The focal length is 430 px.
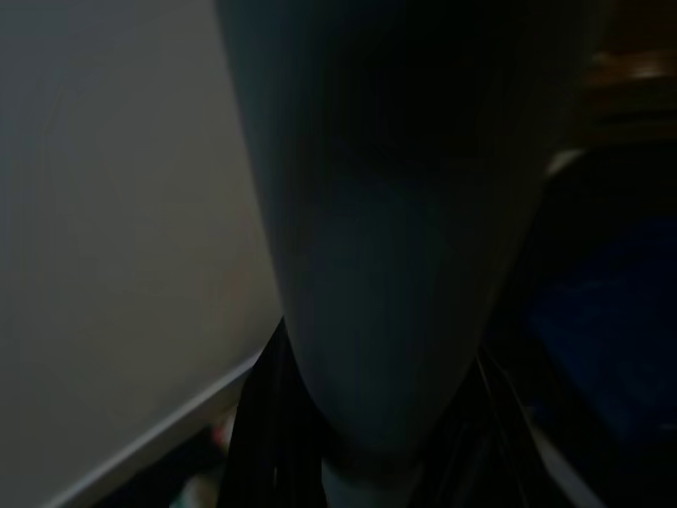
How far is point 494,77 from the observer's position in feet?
0.129

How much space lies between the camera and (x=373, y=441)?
0.069 meters

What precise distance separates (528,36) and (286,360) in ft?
0.185

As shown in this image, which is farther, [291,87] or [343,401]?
[343,401]

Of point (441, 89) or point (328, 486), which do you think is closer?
point (441, 89)

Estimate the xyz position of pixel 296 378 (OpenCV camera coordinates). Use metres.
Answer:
(-0.007, 0.020, 0.070)

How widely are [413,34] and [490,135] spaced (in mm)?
13

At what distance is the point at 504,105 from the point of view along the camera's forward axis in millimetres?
41

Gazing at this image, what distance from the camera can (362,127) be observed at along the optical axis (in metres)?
0.042

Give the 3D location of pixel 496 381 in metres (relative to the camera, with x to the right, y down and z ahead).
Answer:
(0.027, 0.022, 0.075)

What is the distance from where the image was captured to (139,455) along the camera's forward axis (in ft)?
2.739

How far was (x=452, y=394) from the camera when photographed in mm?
70

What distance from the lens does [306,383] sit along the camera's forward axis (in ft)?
0.227

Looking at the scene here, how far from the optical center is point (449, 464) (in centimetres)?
7.0

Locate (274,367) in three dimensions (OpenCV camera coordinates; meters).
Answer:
(-0.011, 0.019, 0.071)

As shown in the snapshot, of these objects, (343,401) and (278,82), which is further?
(343,401)

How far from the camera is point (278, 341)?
7.9cm

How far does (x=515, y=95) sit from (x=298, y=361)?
4.9 centimetres

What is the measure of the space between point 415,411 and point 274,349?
2.7 cm

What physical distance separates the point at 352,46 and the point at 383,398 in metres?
0.046
